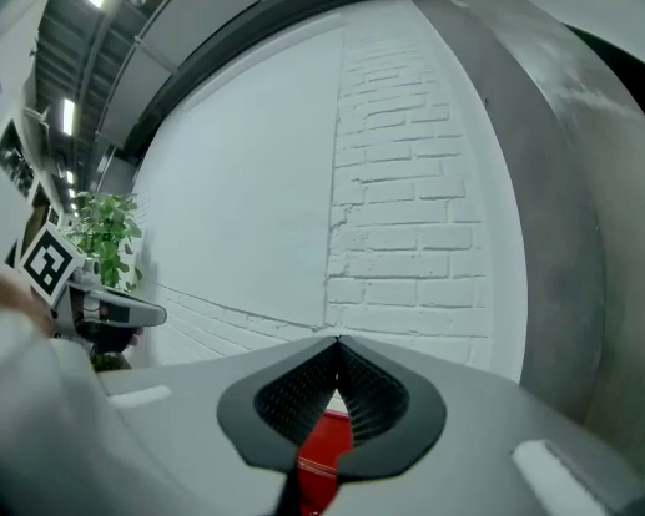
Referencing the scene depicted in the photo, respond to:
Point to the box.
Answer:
(326, 451)

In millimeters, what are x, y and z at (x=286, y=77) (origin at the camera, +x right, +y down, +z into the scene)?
(-200, -894, 707)

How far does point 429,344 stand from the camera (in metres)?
0.348

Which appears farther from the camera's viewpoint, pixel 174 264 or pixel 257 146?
pixel 174 264

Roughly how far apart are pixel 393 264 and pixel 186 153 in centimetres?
146.3

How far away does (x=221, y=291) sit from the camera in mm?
642

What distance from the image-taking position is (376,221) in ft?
1.426

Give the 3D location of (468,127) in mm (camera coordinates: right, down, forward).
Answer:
(378, -339, 343)

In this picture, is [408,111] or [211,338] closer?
[408,111]

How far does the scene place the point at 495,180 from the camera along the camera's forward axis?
0.300m

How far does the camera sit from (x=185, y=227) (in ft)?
2.751

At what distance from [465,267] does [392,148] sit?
352 mm

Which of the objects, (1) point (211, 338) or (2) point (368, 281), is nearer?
(2) point (368, 281)

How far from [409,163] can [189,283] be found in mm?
954

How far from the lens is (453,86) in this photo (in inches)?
14.25

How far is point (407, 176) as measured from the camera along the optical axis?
41.2cm

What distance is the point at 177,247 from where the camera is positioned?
0.852 meters

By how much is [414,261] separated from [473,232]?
0.480ft
